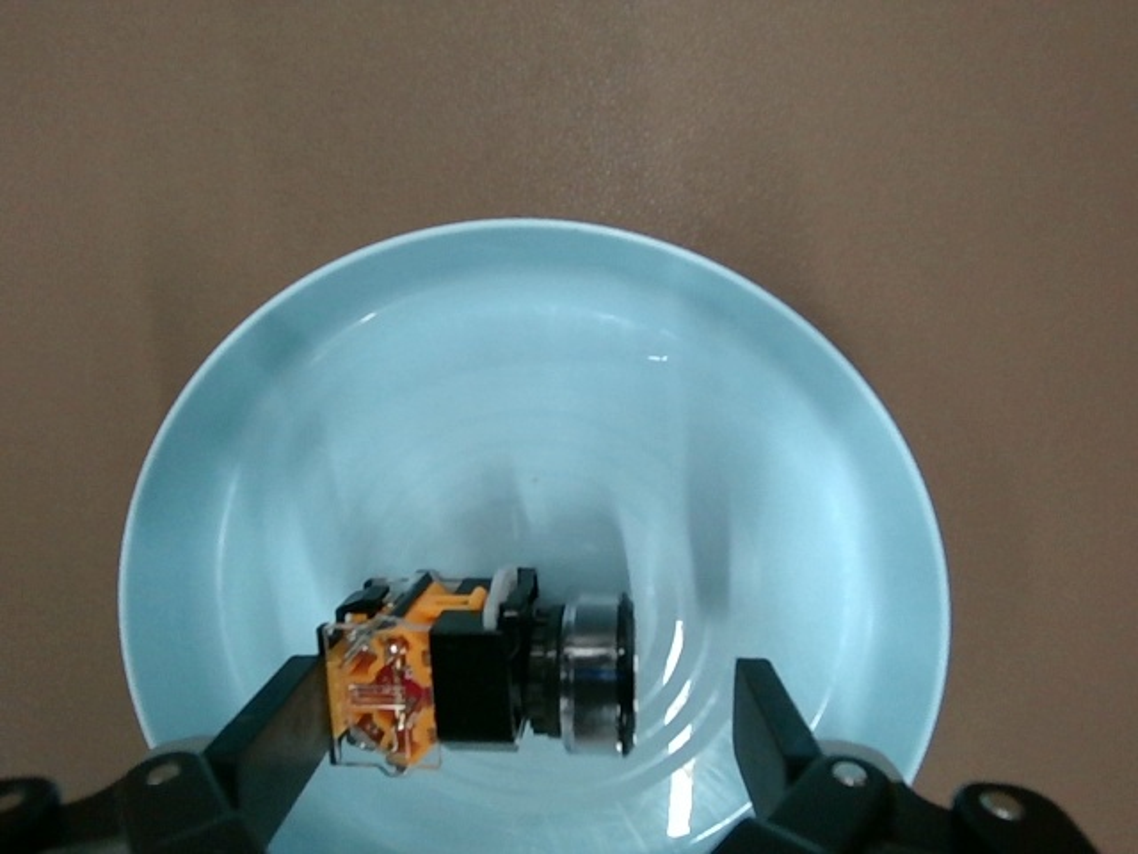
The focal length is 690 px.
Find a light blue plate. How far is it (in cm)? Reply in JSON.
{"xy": [575, 401], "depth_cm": 16.5}
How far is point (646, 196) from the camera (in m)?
0.161
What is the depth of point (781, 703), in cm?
12.8
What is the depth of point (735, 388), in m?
0.161
